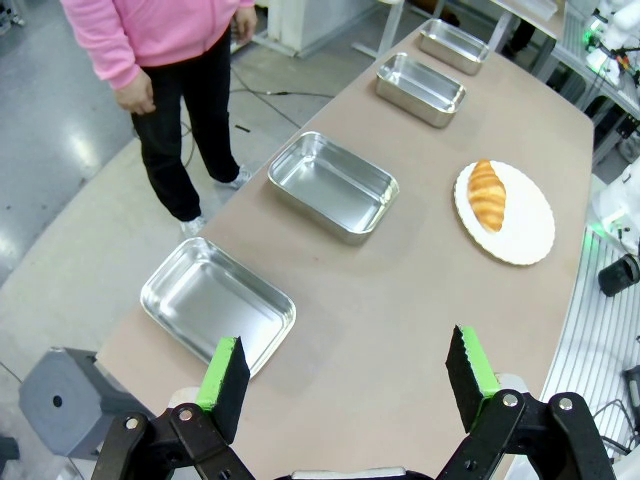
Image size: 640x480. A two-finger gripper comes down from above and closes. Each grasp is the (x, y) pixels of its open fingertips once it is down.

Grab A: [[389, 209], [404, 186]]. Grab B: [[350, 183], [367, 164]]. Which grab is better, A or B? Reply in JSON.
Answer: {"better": "B", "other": "finger_hits_object"}

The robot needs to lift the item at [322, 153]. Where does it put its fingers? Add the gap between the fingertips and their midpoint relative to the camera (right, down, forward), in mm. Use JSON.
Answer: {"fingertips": [[281, 213], [298, 192]], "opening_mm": 46, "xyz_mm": [-45, -65, 548]}

